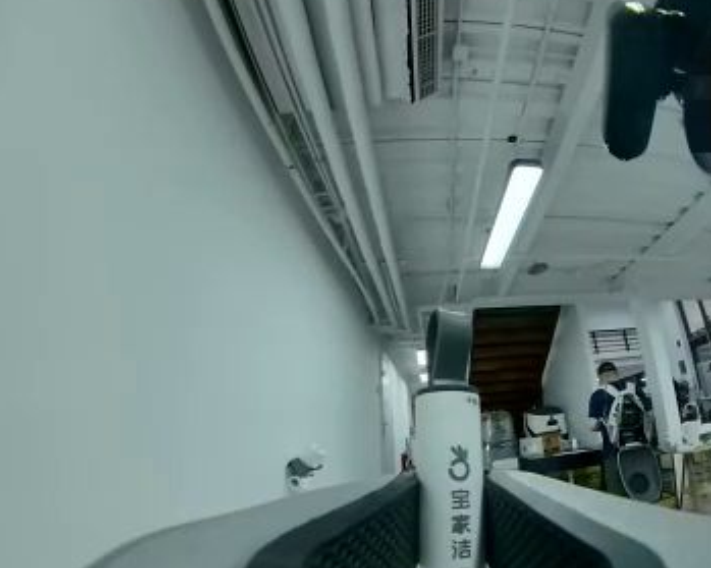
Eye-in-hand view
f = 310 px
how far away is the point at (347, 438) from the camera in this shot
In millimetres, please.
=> 2615 mm
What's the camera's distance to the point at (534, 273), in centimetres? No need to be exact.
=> 255 cm
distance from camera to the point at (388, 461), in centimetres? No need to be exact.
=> 414 cm
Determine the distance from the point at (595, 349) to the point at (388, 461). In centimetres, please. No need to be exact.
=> 339 cm
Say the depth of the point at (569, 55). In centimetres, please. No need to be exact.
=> 120 cm
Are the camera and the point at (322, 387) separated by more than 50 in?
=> Yes
